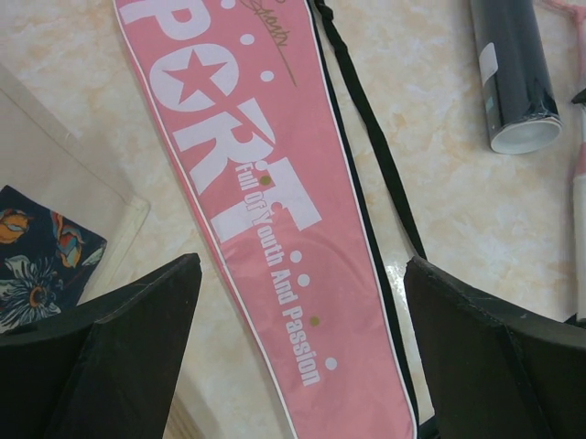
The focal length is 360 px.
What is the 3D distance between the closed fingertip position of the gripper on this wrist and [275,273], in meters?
0.20

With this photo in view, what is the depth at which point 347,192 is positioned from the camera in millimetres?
362

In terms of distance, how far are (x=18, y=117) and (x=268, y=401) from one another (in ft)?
0.96

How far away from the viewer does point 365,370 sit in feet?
1.01

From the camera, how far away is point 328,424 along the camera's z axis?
0.30 m

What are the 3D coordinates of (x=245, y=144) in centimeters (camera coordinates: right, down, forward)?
(-5.6, -8.2, 38.9)

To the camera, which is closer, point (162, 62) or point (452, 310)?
point (452, 310)

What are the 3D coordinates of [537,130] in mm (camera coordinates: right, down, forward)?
(253, -95, 374)

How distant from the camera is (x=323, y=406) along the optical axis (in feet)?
0.99

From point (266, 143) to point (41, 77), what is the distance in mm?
301

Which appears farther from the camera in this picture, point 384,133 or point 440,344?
point 384,133

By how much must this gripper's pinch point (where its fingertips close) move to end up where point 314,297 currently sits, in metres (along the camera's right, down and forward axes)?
(0.015, 0.053, 0.183)

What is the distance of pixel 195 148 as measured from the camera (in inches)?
15.40

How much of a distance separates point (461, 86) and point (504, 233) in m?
0.20

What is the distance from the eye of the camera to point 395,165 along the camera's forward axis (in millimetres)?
407

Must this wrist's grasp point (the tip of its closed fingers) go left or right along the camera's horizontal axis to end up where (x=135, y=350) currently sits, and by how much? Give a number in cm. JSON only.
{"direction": "left", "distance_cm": 4.4}

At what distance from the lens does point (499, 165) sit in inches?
16.24

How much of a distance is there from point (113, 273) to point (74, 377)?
0.32 m

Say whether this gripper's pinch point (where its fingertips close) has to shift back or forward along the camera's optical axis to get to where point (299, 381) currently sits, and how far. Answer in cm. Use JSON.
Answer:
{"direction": "forward", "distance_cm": 15.9}

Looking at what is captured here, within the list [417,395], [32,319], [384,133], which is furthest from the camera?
[384,133]

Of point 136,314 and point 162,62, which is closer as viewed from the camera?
point 136,314

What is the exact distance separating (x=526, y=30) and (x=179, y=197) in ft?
1.44

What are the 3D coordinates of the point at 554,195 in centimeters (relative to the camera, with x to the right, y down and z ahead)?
(29.1, -2.8, 40.1)

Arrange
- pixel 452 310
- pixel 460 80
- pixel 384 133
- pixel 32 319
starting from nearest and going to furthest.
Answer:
1. pixel 452 310
2. pixel 32 319
3. pixel 384 133
4. pixel 460 80

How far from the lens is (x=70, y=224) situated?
0.29 m

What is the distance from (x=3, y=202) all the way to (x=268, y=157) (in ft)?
0.74

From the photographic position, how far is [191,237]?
374 mm
